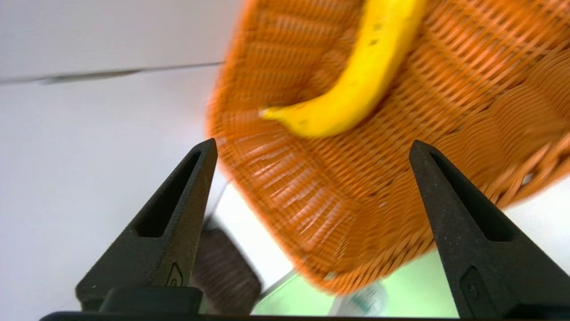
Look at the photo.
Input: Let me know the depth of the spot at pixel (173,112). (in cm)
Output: 25.2 cm.
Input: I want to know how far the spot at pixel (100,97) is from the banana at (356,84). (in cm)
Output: 17.6 cm.
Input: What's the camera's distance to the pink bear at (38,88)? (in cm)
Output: I can't answer that: there isn't a pink bear in the photo.
